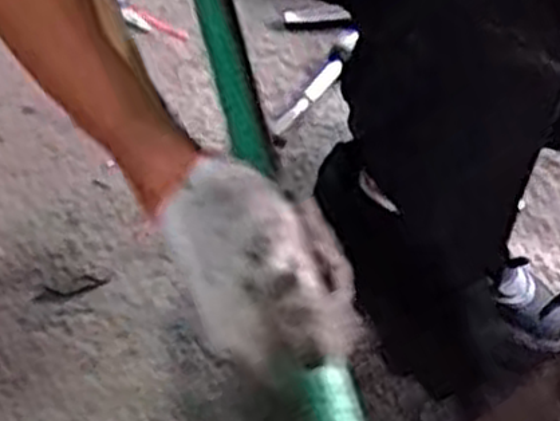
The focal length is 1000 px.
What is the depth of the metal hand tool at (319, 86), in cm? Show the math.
Edges: (357, 32), (274, 141)
True size across the line of sight ≈ 13.1 cm
Size in pixels = √((357 - 274)² + (141 - 32)²) = 137 px
Depth = focal length · true size / size in pixels = 1000 · 13.1 / 137 = 95.6 cm
